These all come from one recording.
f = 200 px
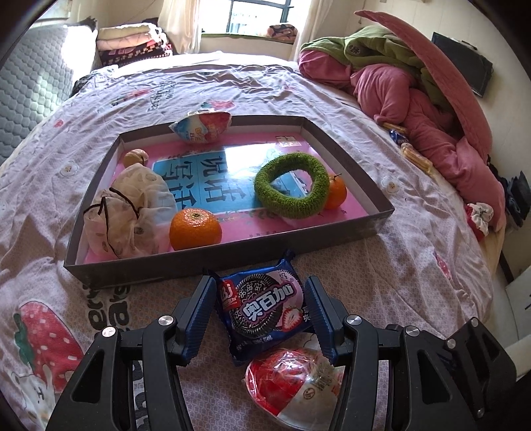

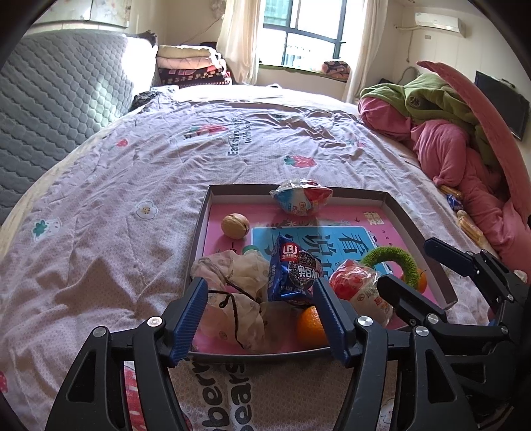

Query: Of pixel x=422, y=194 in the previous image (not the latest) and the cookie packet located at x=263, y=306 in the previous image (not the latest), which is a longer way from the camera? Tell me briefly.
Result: The farther one is pixel x=422, y=194 in the previous image (not the latest).
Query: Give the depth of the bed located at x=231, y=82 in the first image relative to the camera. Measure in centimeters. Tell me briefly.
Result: The depth is 48.5 cm.
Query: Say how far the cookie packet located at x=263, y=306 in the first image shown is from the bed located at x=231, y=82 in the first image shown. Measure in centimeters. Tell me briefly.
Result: The distance is about 60.3 cm.
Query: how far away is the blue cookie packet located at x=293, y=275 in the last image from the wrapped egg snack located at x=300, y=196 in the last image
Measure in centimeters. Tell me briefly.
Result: ~12.2 cm
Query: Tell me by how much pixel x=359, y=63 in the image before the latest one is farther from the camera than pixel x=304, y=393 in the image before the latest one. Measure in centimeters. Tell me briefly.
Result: 49.5 cm farther.
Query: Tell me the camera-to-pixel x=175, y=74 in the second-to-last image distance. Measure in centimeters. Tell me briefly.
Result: It's roughly 51.3 cm from the lens.
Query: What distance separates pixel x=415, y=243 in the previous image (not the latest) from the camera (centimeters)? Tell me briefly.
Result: Roughly 19.4 cm.
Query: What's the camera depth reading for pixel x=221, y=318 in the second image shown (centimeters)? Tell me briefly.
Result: Approximately 14.2 cm.
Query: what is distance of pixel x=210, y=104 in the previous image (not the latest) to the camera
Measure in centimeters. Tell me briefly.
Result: Its depth is about 36.9 cm.
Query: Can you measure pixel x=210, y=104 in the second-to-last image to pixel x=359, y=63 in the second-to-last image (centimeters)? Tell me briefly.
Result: Looks like 68.8 cm.
